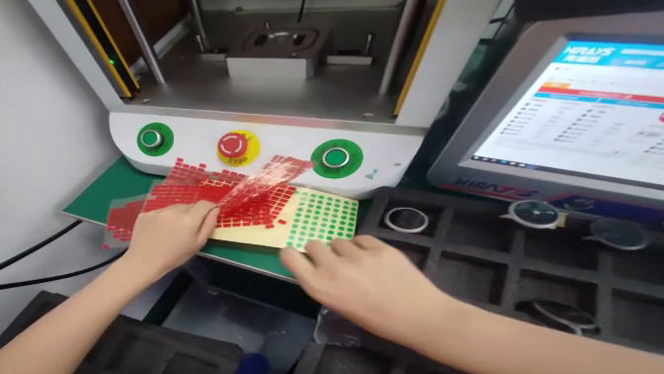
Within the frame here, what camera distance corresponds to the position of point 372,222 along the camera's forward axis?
0.377m

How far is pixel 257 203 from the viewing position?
381mm

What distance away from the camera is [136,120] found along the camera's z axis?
42.7 cm

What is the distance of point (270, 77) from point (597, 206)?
1.342ft

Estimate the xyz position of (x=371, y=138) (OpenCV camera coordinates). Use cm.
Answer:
(3.7, -6.6, 41.1)

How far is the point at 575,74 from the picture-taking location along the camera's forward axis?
1.047 ft

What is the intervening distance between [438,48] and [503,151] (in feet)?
0.474

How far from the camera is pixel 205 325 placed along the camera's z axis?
33.20 inches

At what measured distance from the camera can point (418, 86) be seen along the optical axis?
357mm

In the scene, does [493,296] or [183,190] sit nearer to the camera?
[493,296]

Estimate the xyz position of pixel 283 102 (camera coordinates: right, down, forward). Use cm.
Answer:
(-6.9, -14.1, 45.8)

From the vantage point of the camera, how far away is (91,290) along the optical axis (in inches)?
8.68

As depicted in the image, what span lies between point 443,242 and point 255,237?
19.6 cm

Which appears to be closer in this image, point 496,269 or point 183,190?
point 496,269

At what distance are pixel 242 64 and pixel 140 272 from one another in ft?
1.218

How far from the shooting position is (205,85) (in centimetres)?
47.8

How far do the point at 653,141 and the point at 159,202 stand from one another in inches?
18.55

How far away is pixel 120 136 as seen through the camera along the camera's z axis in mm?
425

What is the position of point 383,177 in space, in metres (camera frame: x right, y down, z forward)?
(0.053, -0.010, 0.407)

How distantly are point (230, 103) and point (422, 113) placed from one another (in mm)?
235
